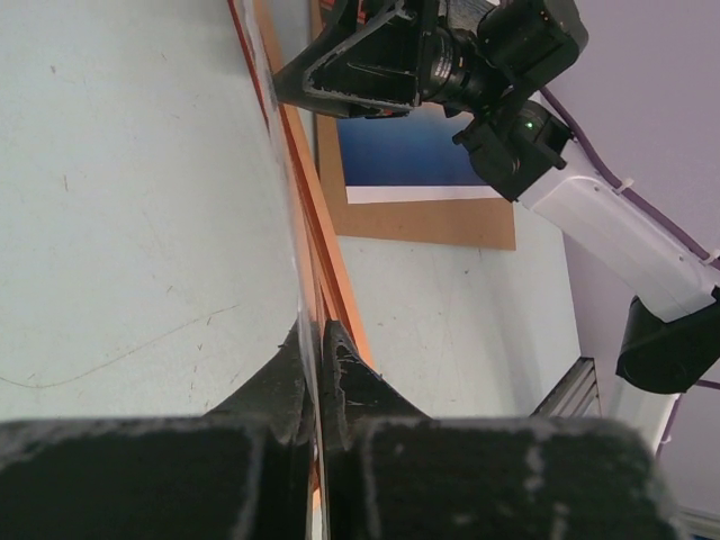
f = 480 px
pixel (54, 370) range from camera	261 millimeters
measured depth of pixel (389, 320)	497 millimeters
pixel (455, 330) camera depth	592 millimeters
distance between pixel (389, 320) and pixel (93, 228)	297 millimeters
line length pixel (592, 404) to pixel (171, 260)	899 millimeters
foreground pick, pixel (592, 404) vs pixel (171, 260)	Pixel (171, 260)
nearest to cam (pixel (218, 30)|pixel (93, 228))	Pixel (93, 228)
